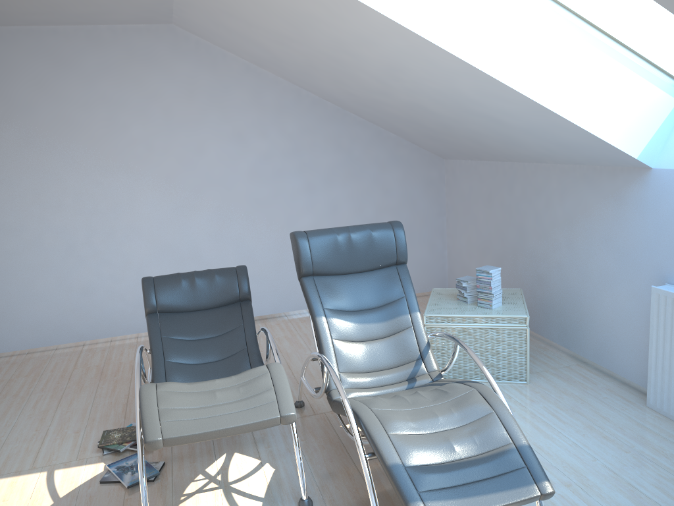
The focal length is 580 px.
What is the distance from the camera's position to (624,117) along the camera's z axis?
11.5 ft

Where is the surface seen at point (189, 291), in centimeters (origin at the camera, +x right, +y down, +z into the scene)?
(-102, 27, 405)

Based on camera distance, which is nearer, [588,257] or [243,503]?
[243,503]

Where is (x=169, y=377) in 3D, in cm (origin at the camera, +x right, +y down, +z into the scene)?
(-102, 76, 357)

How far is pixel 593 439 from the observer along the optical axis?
11.2 ft

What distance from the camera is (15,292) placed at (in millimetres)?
5420

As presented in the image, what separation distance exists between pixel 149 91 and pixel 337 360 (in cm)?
342

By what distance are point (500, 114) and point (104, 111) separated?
3571 millimetres

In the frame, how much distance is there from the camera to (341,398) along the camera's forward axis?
110 inches

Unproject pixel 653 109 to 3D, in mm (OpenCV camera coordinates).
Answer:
(1930, -878, 3562)

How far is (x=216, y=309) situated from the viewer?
406cm

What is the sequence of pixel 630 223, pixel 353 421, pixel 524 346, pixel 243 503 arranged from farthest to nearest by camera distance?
pixel 524 346
pixel 630 223
pixel 243 503
pixel 353 421

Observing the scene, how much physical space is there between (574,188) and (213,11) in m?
3.00

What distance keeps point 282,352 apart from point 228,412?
8.53ft

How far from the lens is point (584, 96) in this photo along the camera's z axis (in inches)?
134

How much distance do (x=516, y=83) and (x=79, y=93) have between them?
3919mm

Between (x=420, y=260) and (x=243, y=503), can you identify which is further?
(x=420, y=260)

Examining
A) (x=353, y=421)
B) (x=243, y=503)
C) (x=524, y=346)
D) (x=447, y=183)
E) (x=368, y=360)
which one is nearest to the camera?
(x=353, y=421)

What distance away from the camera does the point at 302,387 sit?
3.91 metres

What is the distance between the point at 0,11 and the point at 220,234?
2579 mm

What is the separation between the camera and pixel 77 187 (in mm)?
5411

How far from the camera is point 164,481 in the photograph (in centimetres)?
326

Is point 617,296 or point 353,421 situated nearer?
point 353,421
